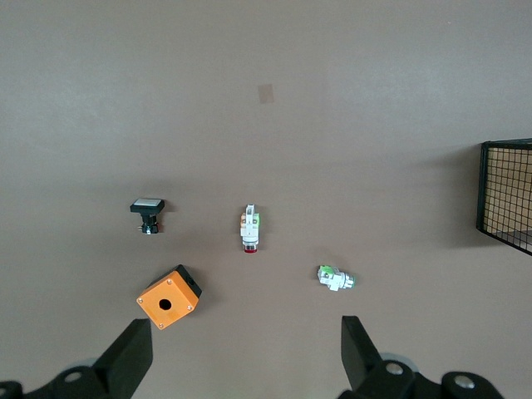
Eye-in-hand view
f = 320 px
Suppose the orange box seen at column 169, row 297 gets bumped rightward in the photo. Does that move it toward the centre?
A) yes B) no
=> A
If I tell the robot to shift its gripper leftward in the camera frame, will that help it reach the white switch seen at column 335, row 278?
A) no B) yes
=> A
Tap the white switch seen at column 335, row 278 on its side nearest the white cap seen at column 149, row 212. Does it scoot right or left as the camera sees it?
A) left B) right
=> B
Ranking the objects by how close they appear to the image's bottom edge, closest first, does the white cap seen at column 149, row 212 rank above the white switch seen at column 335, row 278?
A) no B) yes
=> A
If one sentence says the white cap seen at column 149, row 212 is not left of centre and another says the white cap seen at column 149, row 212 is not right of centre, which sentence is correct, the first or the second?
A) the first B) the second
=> B
